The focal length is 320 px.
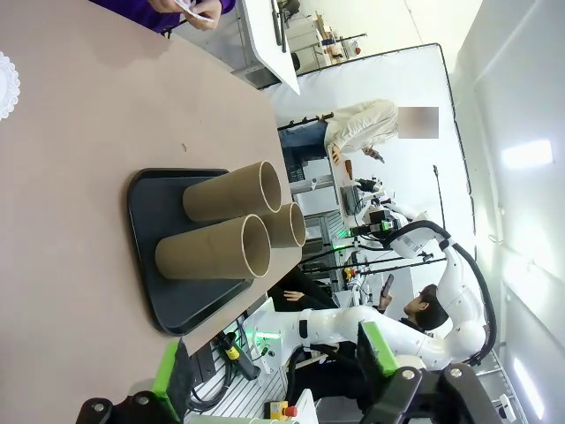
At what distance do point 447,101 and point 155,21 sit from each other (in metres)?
3.286

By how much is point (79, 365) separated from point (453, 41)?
483.8 cm

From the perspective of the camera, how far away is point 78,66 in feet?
1.098

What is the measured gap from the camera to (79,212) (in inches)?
13.14

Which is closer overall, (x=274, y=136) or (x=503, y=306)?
(x=274, y=136)

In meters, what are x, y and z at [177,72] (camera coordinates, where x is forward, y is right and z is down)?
(0.554, -0.199, -0.275)

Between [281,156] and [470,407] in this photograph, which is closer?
[470,407]

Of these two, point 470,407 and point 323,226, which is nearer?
point 470,407

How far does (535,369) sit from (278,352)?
3.230 meters

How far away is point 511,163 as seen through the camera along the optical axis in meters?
2.663

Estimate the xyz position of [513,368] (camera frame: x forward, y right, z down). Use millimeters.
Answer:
(2796, 2818, 1855)

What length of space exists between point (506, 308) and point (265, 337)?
12.590ft

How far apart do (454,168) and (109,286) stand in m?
3.465

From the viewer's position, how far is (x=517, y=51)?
6.351 ft

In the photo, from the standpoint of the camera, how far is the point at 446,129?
9.869ft

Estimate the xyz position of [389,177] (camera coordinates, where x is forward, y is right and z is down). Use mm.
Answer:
(3164, 1133, -385)

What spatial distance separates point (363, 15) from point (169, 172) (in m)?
4.559

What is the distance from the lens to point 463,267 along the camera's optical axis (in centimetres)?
87.1

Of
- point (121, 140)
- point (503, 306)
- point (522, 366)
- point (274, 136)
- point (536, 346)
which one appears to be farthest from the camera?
point (503, 306)

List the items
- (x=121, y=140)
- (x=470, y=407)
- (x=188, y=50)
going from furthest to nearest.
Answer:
1. (x=188, y=50)
2. (x=121, y=140)
3. (x=470, y=407)

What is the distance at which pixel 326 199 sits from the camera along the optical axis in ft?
10.469

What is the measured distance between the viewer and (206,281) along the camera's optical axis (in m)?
0.563

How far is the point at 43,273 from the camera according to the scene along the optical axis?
0.900ft
